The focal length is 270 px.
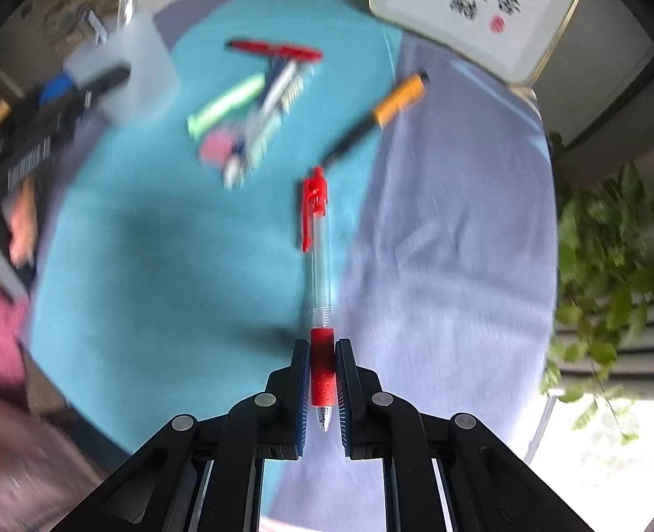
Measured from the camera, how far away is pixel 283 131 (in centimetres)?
15.9

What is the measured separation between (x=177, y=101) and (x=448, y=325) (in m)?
0.252

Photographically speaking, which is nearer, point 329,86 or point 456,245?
point 456,245

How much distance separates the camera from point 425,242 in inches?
5.59

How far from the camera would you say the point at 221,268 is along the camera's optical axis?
13.7 centimetres

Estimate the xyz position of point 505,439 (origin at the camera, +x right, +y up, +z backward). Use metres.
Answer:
(0.113, -0.106, -0.116)

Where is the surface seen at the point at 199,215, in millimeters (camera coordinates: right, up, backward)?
(-74, 30, -143)

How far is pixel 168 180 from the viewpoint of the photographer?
14.9 cm

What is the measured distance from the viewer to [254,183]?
0.149 meters

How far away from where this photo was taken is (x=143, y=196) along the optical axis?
0.479 feet

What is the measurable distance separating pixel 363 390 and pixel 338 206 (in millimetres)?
98

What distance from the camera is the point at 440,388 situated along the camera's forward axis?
0.125 metres

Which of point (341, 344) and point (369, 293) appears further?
point (369, 293)

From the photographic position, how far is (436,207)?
0.484 feet

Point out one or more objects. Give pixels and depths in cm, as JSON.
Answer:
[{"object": "red pen", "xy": [319, 249], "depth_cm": 13.6}]

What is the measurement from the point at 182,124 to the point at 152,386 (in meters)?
0.179

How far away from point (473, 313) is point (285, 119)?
0.167 meters

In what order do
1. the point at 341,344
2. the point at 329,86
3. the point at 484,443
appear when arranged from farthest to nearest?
the point at 329,86 → the point at 341,344 → the point at 484,443
